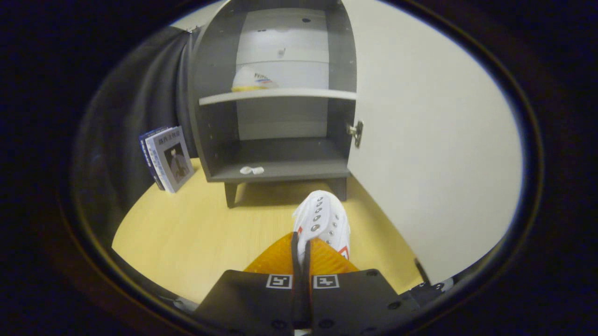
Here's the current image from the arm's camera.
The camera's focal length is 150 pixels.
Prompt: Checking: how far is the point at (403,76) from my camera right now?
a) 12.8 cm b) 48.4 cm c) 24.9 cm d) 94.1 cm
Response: a

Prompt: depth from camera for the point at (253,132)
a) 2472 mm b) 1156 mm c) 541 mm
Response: c

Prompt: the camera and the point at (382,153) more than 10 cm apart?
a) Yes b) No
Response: a

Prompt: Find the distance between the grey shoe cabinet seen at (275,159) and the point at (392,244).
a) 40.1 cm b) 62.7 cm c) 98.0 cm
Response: a

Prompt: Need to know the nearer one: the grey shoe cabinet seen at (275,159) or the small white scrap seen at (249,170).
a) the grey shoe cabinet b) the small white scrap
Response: b

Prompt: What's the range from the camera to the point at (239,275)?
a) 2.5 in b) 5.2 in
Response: a

